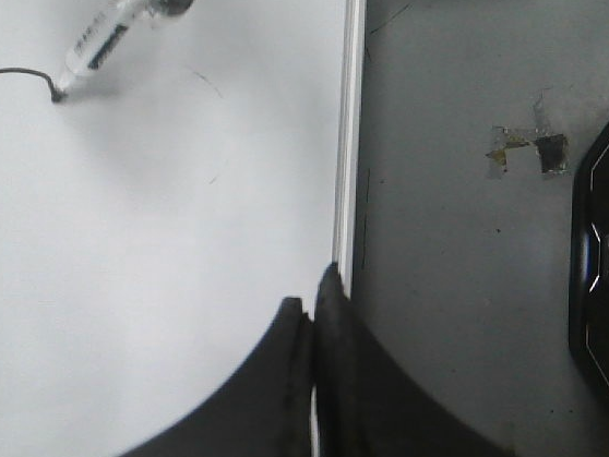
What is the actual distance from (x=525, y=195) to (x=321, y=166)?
707 millimetres

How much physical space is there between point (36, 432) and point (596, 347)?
0.802 metres

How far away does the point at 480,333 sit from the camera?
0.971m

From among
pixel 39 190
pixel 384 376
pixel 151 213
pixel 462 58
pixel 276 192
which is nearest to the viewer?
pixel 384 376

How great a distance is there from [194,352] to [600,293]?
2.356 ft

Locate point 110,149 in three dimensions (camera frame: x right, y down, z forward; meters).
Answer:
(-0.102, -0.042, 0.286)

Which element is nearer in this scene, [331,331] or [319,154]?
[331,331]

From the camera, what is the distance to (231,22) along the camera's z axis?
32.7 cm

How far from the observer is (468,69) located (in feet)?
3.313

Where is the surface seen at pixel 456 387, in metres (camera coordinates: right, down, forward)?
(0.277, 0.289, 0.980)

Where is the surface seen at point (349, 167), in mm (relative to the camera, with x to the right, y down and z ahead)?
(33, -44, 383)

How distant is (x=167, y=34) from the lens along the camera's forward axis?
0.995ft

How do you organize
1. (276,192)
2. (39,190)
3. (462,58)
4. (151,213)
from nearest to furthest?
(39,190), (151,213), (276,192), (462,58)

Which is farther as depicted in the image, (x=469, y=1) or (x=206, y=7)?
(x=469, y=1)

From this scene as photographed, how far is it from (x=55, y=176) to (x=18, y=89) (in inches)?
1.72

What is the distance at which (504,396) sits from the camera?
95.0cm

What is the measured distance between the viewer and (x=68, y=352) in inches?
10.79

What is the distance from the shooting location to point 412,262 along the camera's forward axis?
1.023m

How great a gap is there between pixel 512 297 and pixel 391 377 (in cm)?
94.5

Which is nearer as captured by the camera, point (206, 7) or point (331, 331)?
point (331, 331)

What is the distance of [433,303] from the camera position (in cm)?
100.4

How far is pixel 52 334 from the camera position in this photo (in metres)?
0.270

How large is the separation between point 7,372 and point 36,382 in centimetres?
1.4
